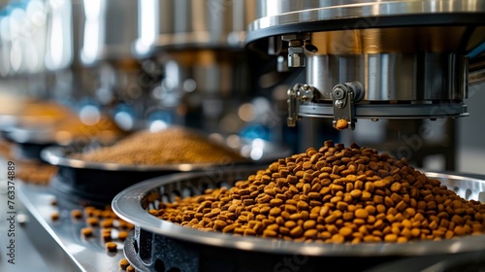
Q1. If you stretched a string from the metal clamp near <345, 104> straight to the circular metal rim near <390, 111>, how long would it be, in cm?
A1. 4.2 cm

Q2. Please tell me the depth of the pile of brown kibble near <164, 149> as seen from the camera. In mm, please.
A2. 1217 mm

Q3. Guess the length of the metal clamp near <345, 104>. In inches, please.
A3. 1.7 in

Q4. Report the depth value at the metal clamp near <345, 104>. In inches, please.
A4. 29.2 in

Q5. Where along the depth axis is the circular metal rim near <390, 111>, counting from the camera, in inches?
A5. 29.2 in

